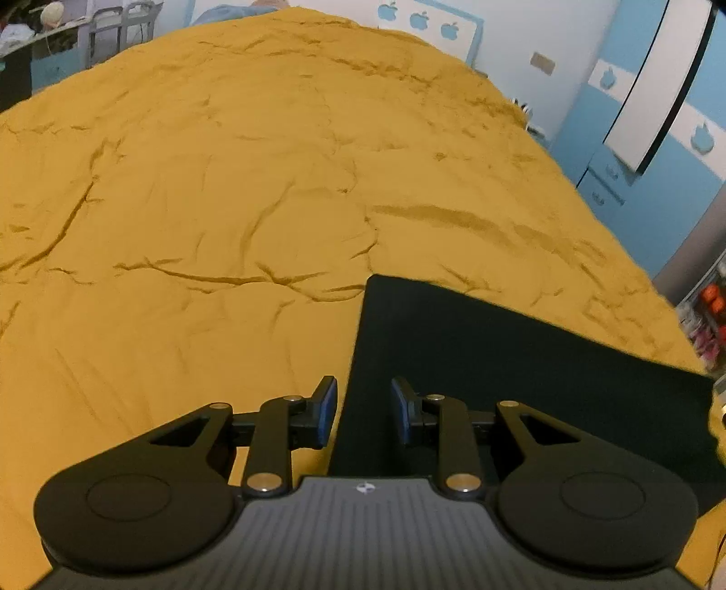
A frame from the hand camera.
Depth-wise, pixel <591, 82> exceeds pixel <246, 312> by 46in.
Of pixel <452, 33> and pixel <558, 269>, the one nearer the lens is pixel <558, 269>.
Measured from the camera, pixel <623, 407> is 9in away.
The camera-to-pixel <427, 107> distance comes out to 30in.
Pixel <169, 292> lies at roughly 8in from the camera.
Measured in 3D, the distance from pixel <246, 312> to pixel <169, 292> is 2in.
